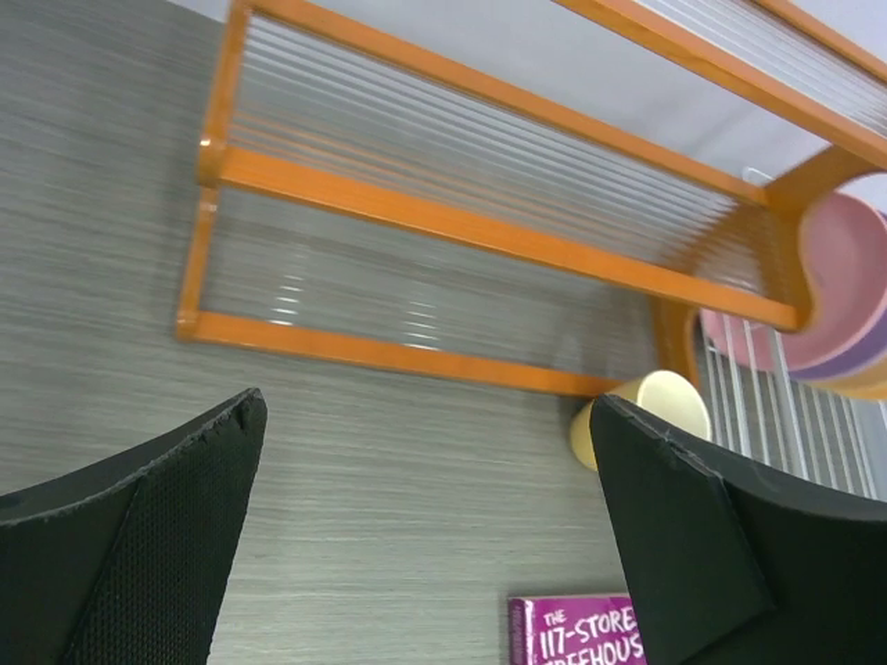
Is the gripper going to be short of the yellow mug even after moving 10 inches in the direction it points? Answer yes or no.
No

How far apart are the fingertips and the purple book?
13.8 inches

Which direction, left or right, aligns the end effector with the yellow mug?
Right

